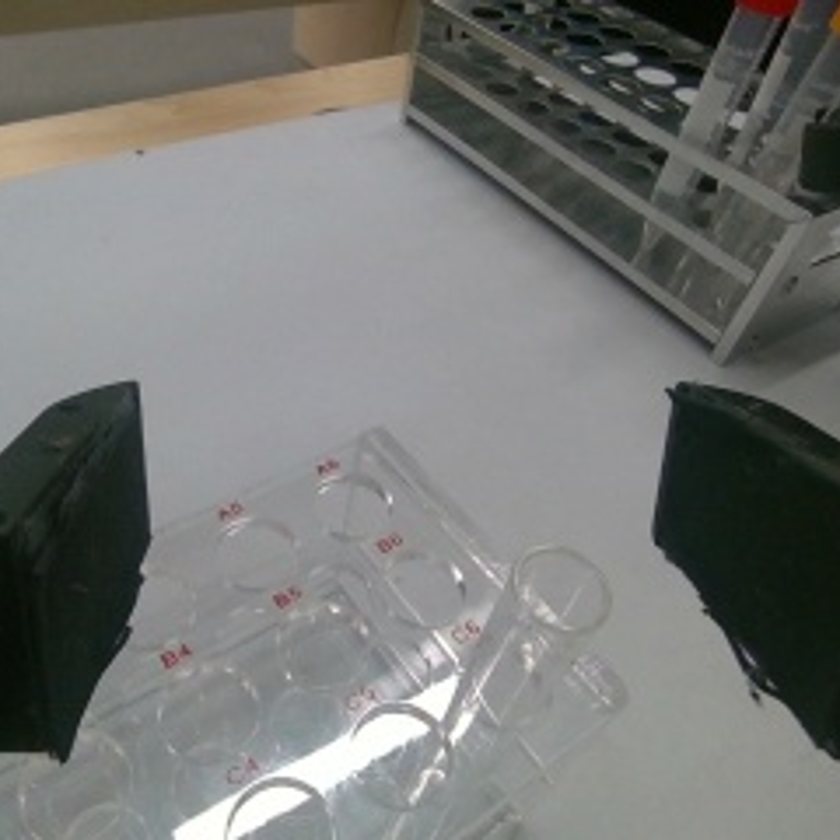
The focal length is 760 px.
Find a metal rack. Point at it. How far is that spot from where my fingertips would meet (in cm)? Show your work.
Where the fingertips would meet: at (392, 433), depth ≈ 11.2 cm
Metal rack: at (554, 82), depth ≈ 35.0 cm
Forward = object depth − fingertip depth = 35.0 − 11.2 = 23.8 cm
Right of the fingertips ≈ 9.6 cm
Down from the fingertips ≈ -15.8 cm
Straight-line distance = √(forward² + right² + down²) = √(23.8² + 9.6² + (-15.8)²) = 30.1 cm
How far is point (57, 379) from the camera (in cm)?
28.5
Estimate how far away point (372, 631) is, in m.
0.147
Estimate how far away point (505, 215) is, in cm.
39.2
